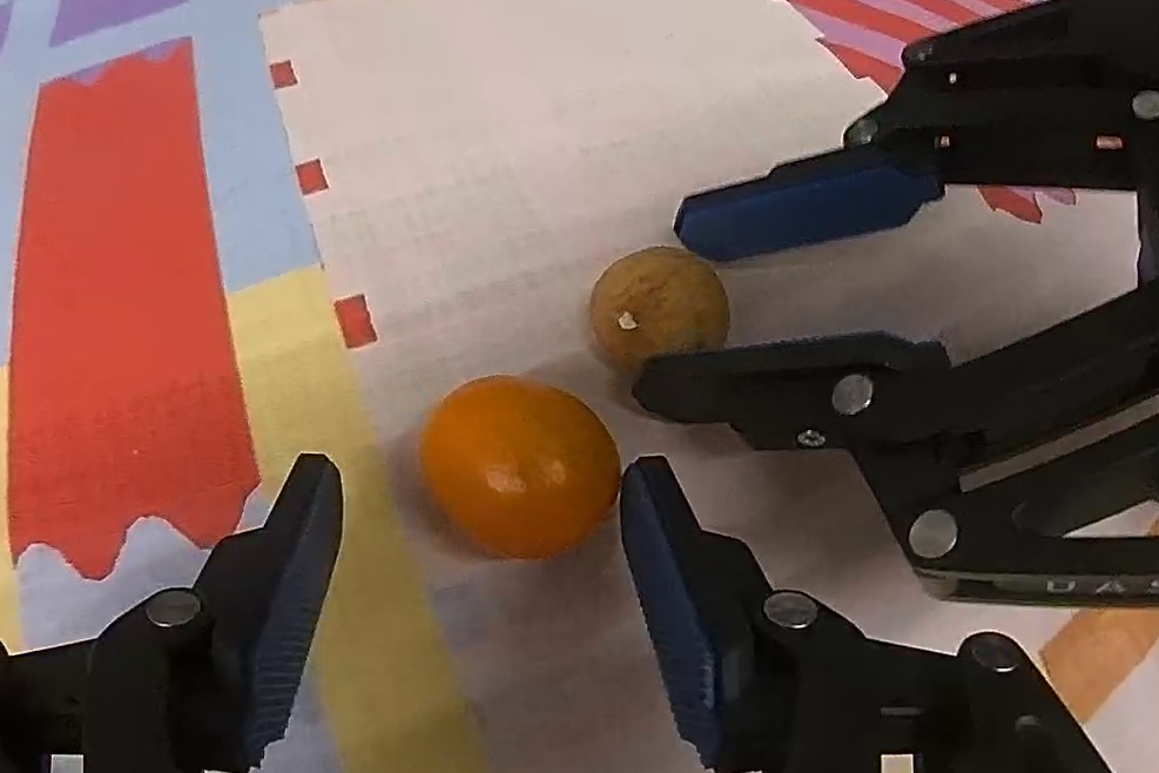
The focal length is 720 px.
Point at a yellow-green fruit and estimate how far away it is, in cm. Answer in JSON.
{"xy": [661, 300], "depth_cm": 13.9}
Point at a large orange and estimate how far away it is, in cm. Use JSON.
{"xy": [518, 458], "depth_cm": 11.7}
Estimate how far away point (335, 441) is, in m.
0.147
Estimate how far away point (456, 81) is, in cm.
21.7
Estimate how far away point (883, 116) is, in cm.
12.8
